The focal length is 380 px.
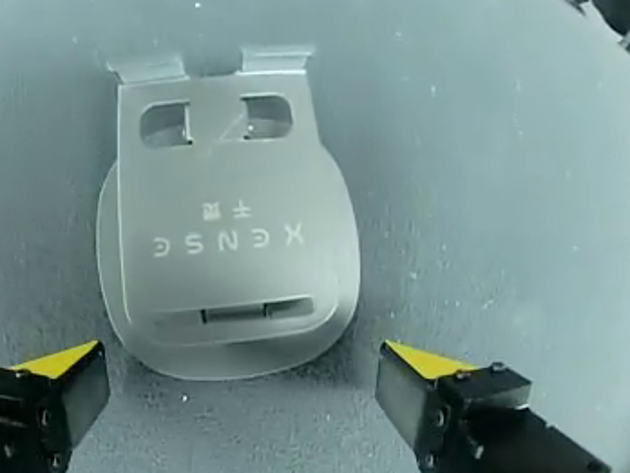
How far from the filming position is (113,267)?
11.0 centimetres

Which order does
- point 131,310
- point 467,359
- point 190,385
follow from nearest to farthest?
point 131,310 < point 190,385 < point 467,359

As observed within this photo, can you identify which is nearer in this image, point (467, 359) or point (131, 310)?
point (131, 310)

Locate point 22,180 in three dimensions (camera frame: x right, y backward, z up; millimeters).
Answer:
(-103, -105, 19)

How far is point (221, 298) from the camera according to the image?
0.098 meters

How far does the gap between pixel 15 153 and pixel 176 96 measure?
0.225 feet

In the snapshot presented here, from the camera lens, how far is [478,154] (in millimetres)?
148

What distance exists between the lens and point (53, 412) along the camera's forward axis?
6.4cm

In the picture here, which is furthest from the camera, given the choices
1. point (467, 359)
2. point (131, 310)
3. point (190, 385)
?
point (467, 359)

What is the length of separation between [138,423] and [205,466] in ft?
0.091

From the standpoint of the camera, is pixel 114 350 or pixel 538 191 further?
pixel 538 191

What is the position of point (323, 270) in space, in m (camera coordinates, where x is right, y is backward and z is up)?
(0.002, -0.106, -0.010)

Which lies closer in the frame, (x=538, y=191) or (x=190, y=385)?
(x=190, y=385)

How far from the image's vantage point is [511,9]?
0.555 ft

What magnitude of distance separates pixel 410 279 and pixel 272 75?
0.084 m

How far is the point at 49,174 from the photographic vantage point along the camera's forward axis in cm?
10.8

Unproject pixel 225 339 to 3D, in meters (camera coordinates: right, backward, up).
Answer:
(-0.025, -0.104, -0.030)

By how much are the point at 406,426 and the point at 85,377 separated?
0.085 metres

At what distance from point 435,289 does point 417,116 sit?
2.59 inches

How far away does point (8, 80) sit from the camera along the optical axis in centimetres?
10.6

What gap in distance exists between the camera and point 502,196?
0.487 feet

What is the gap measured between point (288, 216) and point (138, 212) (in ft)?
0.136

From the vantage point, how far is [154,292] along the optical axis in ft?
0.309
